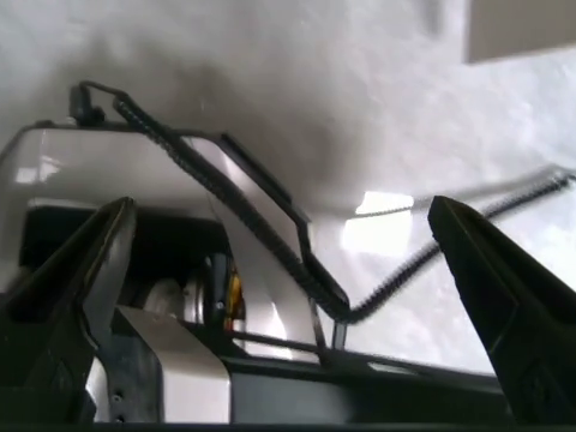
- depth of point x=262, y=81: 64.0 cm
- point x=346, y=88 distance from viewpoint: 63.0 cm
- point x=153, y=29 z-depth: 63.6 cm
